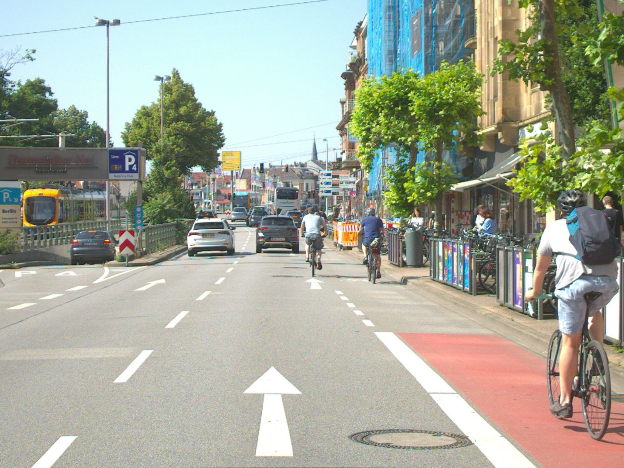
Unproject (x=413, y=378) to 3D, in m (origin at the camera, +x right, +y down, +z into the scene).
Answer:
(1.00, 1.41, 13.17)

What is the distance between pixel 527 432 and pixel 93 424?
10.8 feet

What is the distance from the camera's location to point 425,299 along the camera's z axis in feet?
87.6

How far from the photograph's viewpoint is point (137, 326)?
63.1ft

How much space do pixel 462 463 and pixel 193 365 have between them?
237 inches

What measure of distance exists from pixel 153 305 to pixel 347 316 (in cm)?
457

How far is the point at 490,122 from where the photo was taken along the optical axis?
47.6m

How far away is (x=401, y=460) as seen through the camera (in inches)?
343

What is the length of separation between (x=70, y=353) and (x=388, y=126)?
27.3m

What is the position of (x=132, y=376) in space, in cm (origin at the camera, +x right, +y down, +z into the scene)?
(-180, 141, 1334)

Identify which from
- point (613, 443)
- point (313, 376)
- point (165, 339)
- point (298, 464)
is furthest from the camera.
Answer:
point (165, 339)

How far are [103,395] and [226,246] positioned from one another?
129 feet

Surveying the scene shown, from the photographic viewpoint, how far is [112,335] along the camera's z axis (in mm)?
17964

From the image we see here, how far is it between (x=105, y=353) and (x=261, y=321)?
4.48m

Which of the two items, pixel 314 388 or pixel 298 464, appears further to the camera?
pixel 314 388

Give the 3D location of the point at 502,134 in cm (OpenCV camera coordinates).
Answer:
(649, -337, 4578)

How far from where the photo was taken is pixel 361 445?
30.4ft

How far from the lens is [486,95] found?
4252 cm

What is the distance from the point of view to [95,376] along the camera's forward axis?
13.4m

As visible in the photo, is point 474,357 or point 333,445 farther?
point 474,357

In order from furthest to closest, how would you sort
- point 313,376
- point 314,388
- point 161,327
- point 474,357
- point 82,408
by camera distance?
point 161,327 > point 474,357 > point 313,376 > point 314,388 > point 82,408

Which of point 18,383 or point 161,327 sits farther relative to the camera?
point 161,327

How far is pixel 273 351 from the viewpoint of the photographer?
51.0ft
